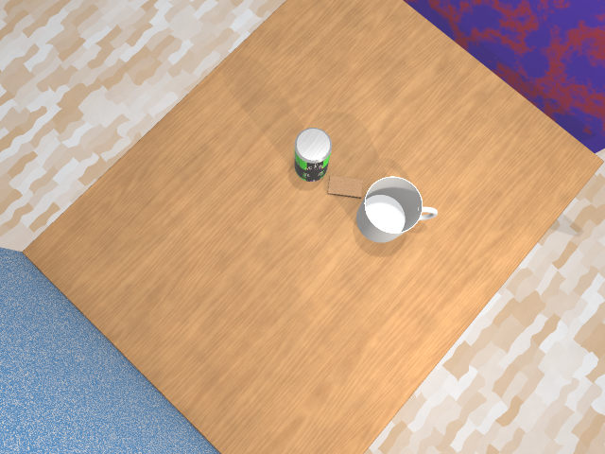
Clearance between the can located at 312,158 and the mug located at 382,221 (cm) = 9.1 cm
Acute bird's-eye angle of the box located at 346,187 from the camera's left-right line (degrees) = 7 degrees
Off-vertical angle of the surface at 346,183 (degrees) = 90 degrees
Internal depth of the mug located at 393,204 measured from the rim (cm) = 11.2 cm
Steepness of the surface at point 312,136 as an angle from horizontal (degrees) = 0 degrees
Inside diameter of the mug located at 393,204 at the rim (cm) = 9.7 cm
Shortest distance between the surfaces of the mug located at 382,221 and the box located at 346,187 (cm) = 0.8 cm
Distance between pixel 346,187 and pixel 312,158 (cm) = 13.3 cm
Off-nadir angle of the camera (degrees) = 11 degrees
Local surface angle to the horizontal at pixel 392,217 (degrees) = 0 degrees
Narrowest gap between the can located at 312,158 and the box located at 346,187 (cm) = 1.0 cm
